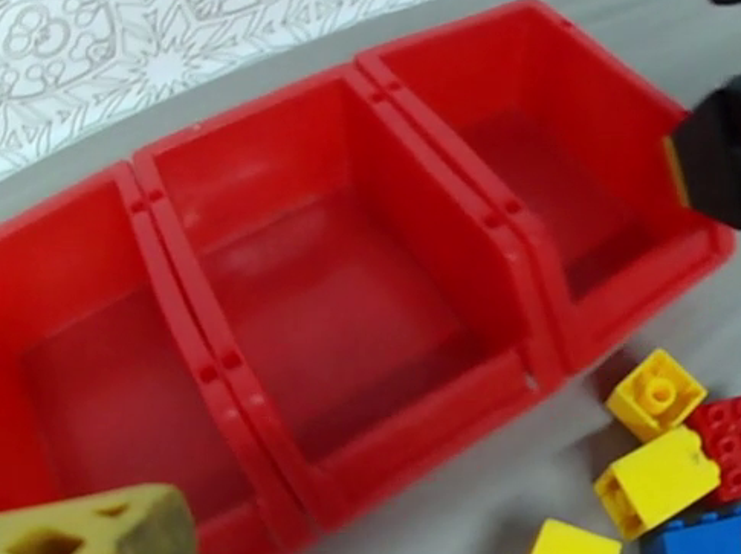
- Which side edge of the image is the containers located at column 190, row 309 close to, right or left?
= left
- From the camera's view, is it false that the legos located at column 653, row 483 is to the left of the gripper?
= yes
